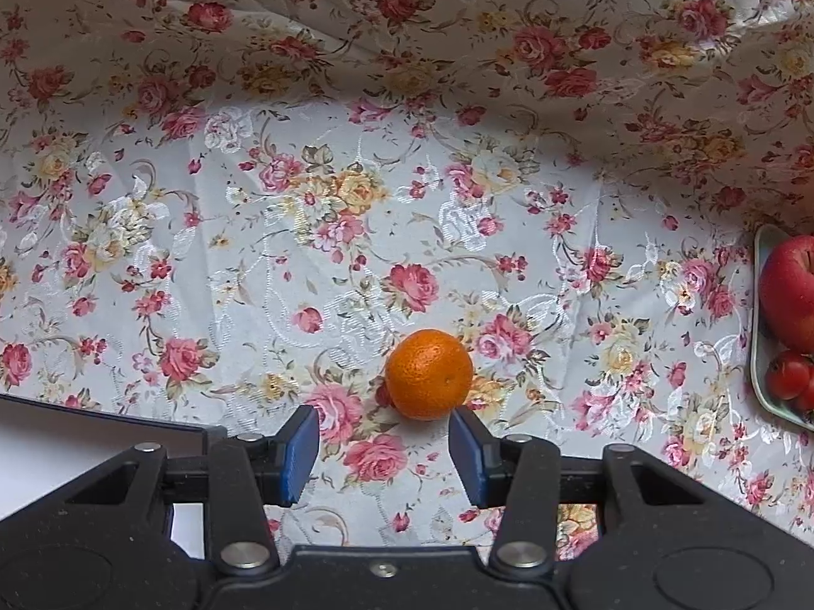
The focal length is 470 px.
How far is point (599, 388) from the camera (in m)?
0.230
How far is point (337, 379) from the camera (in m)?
0.220
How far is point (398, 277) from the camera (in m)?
0.235
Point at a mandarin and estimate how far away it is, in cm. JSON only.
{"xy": [429, 374], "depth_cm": 19.4}
